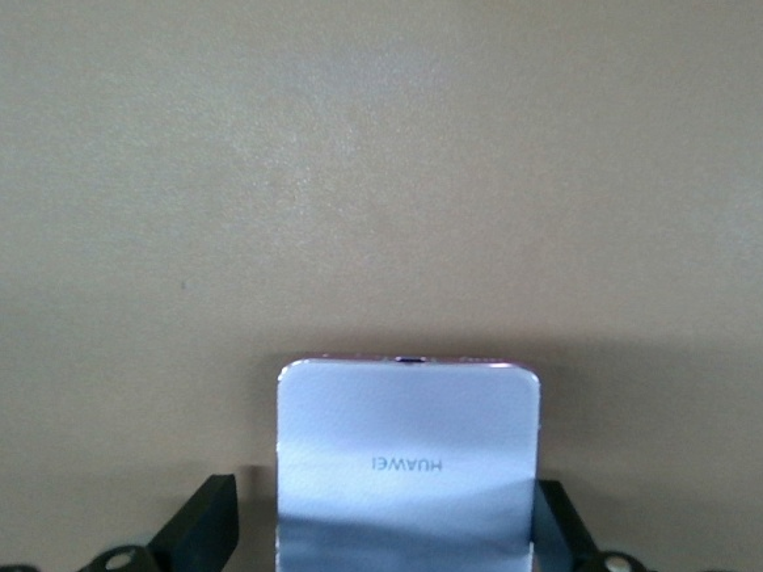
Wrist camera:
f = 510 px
<question>whats the distance to the pale lilac-white phone @ (x=408, y=488) from the gripper fingers
[cm] A rough figure will do.</question>
<answer>3</answer>
